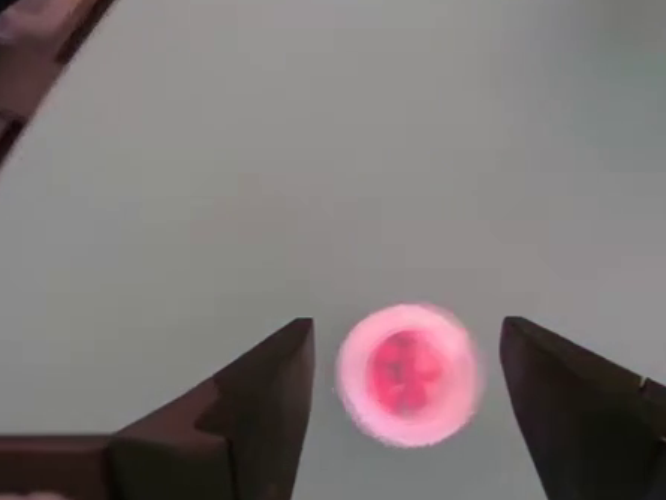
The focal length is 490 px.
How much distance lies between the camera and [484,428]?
0.16 metres

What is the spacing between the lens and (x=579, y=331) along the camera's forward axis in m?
0.17

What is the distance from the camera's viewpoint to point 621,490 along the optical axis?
6.3 cm

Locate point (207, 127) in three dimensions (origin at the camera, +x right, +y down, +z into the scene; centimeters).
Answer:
(-4.7, -4.6, 18.6)

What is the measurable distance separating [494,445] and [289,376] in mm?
111

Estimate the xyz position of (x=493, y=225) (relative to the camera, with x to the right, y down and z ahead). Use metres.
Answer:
(0.059, -0.009, 0.176)

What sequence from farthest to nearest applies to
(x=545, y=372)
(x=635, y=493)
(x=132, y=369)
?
(x=132, y=369) > (x=545, y=372) > (x=635, y=493)

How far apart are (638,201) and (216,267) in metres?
0.16

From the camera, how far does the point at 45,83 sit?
0.614ft

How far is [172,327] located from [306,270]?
0.05 meters

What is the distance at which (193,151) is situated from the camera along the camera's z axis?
18.4cm

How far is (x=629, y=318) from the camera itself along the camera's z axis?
0.551 feet

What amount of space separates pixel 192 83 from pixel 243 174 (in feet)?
0.14

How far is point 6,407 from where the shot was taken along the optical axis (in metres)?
0.17

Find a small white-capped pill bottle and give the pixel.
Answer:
[406,373]

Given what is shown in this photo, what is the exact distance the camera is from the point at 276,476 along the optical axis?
0.08 metres

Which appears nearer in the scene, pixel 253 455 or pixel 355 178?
pixel 253 455

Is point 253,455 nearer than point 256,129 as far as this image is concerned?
Yes
